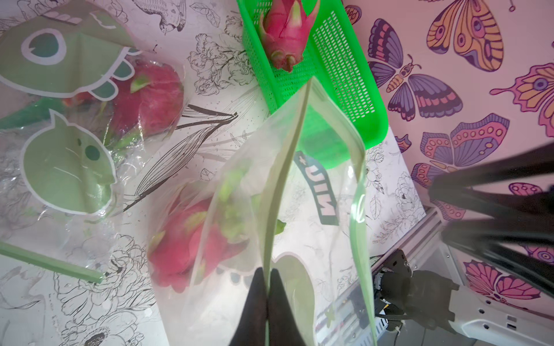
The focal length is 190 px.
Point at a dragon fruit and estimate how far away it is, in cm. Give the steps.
Position in the image: (285, 26)
Edges: (259, 21), (308, 37)
Apparent size = √((308 - 259)² + (37 - 21)²) = 52 px
Real size ≈ 10.5 cm
Distance = focal length · real size / apparent size = 190 · 10.5 / 52 = 38.4 cm
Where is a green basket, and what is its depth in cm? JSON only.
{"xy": [335, 61], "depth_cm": 48.9}
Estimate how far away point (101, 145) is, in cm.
24.2
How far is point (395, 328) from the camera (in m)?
0.468
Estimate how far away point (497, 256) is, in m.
0.103
